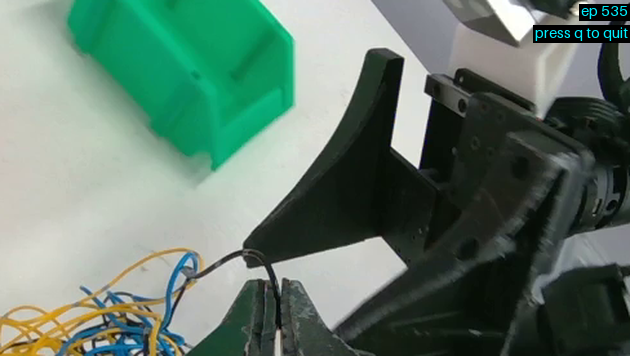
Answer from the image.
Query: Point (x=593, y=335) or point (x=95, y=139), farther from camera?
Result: point (x=593, y=335)
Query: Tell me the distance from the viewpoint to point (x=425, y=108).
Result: approximately 71 centimetres
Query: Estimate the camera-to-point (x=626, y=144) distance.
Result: approximately 26 centimetres
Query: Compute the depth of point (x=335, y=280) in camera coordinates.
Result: approximately 49 centimetres
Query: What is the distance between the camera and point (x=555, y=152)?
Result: approximately 19 centimetres
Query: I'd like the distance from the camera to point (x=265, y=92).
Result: approximately 51 centimetres
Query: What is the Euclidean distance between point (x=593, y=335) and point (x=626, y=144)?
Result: approximately 29 centimetres
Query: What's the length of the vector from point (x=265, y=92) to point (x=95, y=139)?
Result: approximately 16 centimetres
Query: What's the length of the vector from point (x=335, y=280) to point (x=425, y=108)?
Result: approximately 30 centimetres
